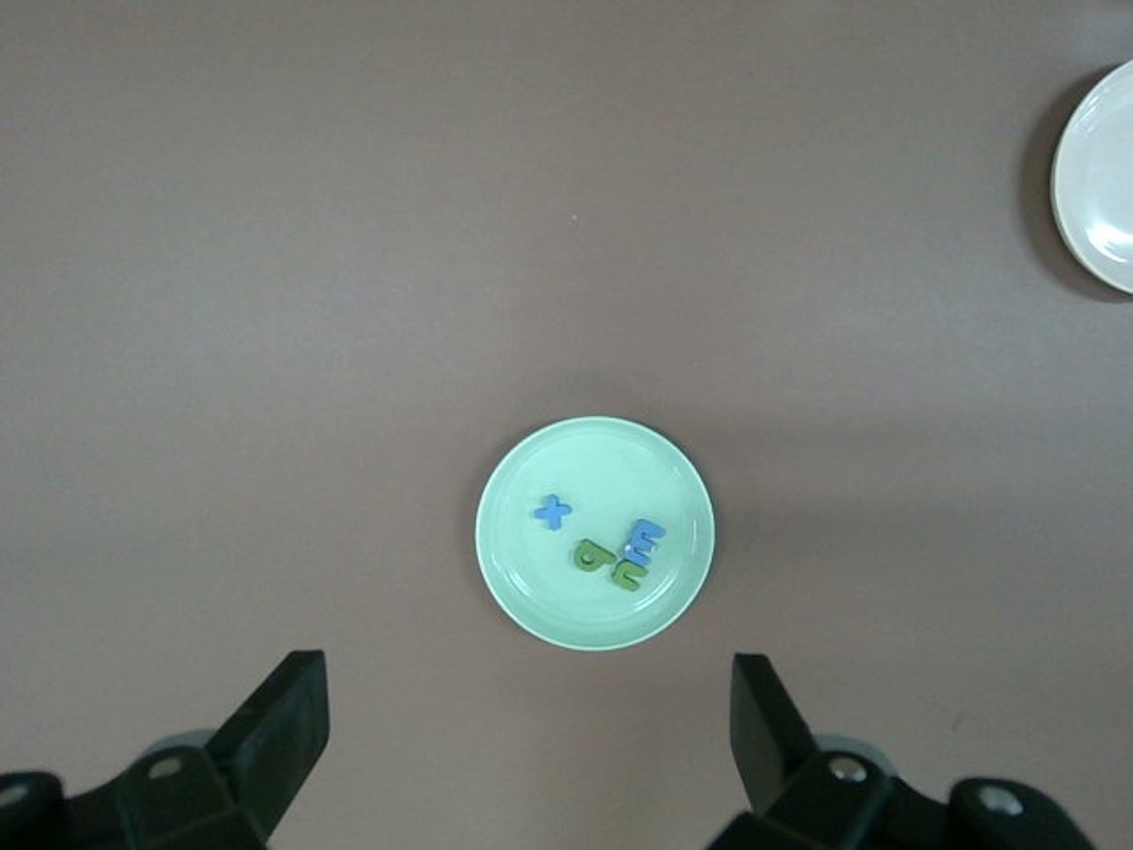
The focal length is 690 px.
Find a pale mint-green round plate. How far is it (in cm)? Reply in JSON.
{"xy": [608, 468], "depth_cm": 59.0}
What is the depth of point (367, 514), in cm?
59.4
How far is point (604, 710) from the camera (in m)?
0.616
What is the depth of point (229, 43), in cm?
55.4
